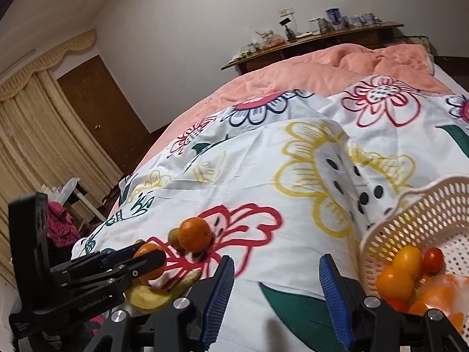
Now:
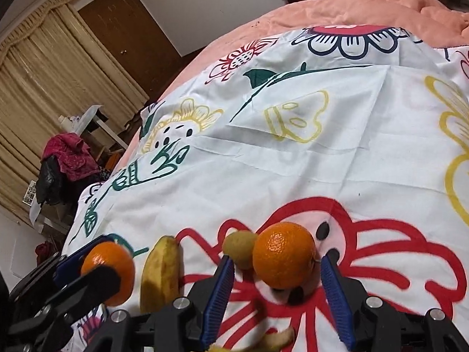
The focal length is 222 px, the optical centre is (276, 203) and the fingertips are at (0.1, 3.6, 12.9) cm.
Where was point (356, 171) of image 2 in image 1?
[232, 188]
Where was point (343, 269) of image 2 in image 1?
[223, 234]
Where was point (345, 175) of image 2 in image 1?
[227, 191]
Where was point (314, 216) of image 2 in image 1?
[213, 216]
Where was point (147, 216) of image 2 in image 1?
[129, 235]
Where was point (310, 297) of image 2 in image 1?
[209, 254]
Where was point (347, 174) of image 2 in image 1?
[228, 190]
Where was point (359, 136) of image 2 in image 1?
[237, 170]
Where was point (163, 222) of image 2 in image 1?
[138, 237]
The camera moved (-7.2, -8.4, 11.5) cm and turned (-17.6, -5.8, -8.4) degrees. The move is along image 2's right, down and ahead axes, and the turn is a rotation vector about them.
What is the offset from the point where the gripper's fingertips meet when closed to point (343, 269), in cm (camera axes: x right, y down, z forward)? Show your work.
Match in image 1: (223, 234)
Lens distortion: small
With the camera's turn undone = (223, 234) rotated by (17.6, 5.8, 8.4) degrees = (247, 159)
Parallax in y = 159 - 269 = -110 px
Pixels from centre = 159 - 203 = -44 px
Depth = (focal length * move down - pixels from centre * move ahead) / parallax = (222 * (-8.4) - (-44) * 11.5) / (-110) = (-1864.8 - (-506)) / (-110) = -1358.8 / (-110) = 12.4 cm
Right of the camera: about 4.0 cm
Down from the camera: about 3.9 cm
From the fingertips = (right, down, depth) - fingertips = (4.0, 3.9, 12.4) - (0.1, 3.6, 12.9) = (3.9, 0.3, -0.5) cm
If I closed now, would that point be between the fingertips? maybe
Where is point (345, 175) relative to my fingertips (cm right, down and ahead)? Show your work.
Match in image 1: (227, 191)
Lens distortion: small
With the camera's turn undone = (227, 191) rotated by (17.6, 5.8, 8.4) degrees = (255, 114)
Parallax in x = 255 - 345 = -90 px
Pixels from centre = 255 - 276 = -21 px
Depth = (focal length * move right - pixels from centre * move ahead) / parallax = (222 * (-7.2) - (-21) * 11.5) / (-90) = (-1598.4 - (-241.5)) / (-90) = -1356.9 / (-90) = 15.1 cm
Right of the camera: about 4.9 cm
Down from the camera: about -1.9 cm
From the fingertips = (right, down, depth) - fingertips = (4.9, -1.9, 15.1) - (0.1, 3.6, 12.9) = (4.8, -5.5, 2.2) cm
If I closed now, would that point be between the fingertips? no
